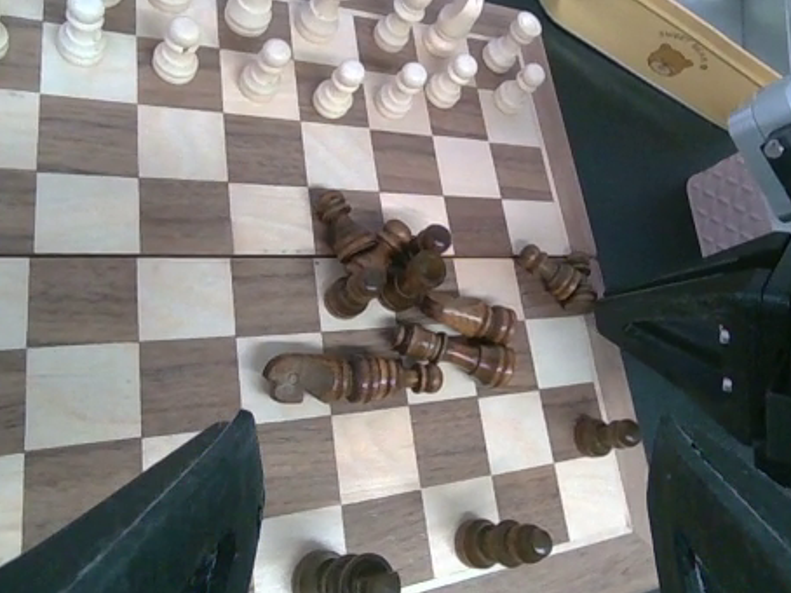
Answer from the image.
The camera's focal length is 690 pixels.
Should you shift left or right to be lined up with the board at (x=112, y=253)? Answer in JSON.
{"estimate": "left"}
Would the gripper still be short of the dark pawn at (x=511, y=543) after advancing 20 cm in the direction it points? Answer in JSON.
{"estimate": false}
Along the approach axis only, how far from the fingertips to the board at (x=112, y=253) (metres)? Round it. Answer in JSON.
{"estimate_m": 0.12}
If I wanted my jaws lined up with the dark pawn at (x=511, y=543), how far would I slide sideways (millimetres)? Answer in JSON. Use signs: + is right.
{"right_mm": 17}
